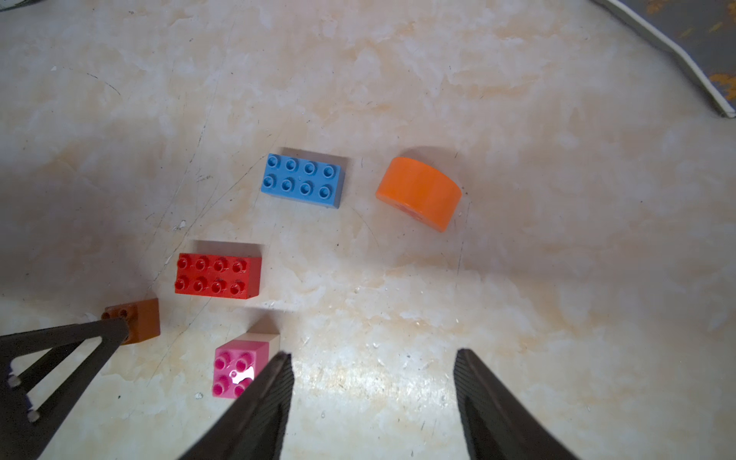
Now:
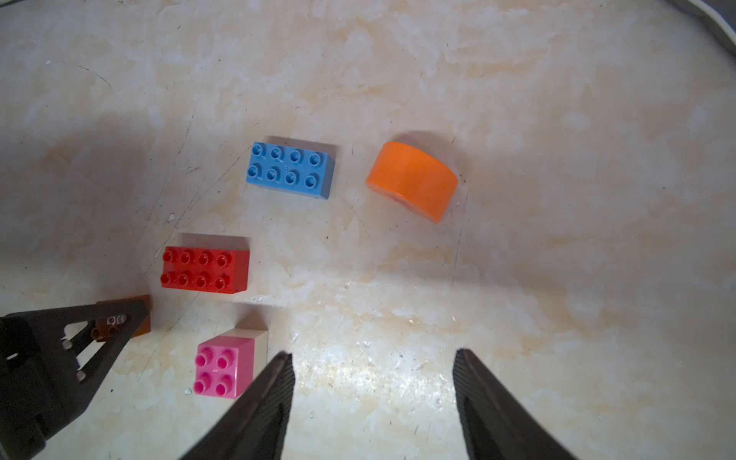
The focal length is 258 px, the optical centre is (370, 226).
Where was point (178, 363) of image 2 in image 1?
[188, 367]
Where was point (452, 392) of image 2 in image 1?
[454, 390]
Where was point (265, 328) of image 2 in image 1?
[277, 332]
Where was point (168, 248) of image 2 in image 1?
[182, 255]
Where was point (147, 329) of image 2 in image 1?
[157, 334]
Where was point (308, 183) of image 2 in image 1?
[322, 194]
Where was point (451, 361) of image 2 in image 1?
[453, 361]
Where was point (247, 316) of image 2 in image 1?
[259, 320]
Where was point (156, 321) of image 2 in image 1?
[166, 326]
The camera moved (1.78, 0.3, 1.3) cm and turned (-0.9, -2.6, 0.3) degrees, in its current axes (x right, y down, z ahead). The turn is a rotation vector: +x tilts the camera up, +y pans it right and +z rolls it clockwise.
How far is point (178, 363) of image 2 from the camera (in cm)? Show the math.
In image 1: (188, 367)
Lens distortion: small, but non-square pixels can throw off triangulation
Estimated depth ≈ 22.5 cm
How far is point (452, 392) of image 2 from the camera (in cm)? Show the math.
In image 1: (454, 390)
Lens distortion: small, but non-square pixels can throw off triangulation
Estimated depth ≈ 19.2 cm
